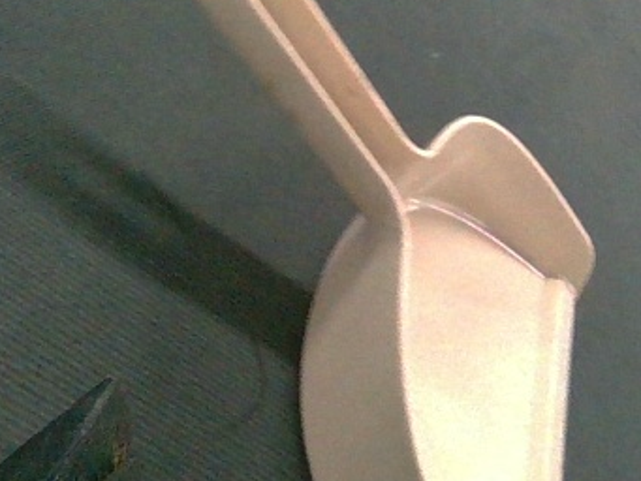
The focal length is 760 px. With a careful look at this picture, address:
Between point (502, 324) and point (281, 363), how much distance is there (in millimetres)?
142

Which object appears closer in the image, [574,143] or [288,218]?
[288,218]

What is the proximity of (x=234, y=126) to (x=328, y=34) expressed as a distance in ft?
0.32

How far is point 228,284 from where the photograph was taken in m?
0.27

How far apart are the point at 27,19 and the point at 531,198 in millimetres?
239

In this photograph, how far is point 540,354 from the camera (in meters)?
0.38

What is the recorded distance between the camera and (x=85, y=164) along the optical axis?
0.26 m

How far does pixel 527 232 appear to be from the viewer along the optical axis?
390mm

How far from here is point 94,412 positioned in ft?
0.31

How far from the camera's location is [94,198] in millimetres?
255

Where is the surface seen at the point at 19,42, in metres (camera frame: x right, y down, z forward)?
(-0.102, -0.068, 0.262)

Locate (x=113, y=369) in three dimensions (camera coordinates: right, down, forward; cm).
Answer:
(-6.1, 3.8, 23.3)

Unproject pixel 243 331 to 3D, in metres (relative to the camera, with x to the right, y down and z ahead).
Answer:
(-0.026, 0.032, 0.269)

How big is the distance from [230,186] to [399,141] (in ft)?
0.25

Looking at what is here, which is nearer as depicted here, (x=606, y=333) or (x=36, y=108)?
(x=36, y=108)

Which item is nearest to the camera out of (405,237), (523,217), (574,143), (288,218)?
(405,237)

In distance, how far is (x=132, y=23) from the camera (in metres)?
0.30

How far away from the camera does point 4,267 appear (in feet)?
0.74

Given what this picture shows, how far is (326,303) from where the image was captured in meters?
0.25

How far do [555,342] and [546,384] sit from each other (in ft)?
0.09

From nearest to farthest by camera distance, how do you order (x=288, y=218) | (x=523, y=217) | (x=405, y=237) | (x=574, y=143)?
(x=405, y=237), (x=288, y=218), (x=523, y=217), (x=574, y=143)

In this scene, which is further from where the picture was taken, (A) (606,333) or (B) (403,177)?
(A) (606,333)

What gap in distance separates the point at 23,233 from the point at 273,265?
0.303ft
